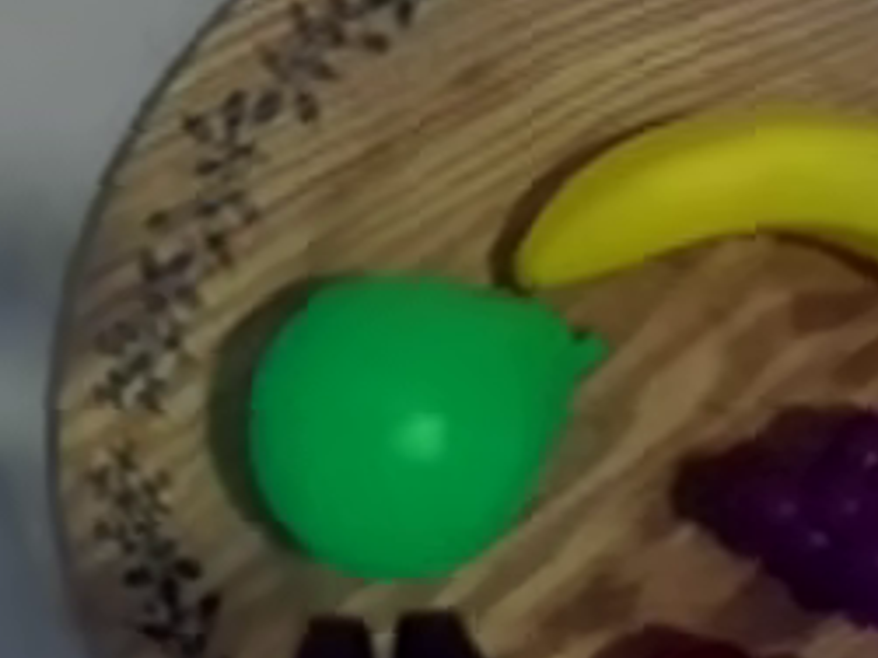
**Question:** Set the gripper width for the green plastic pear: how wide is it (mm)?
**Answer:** ~66 mm

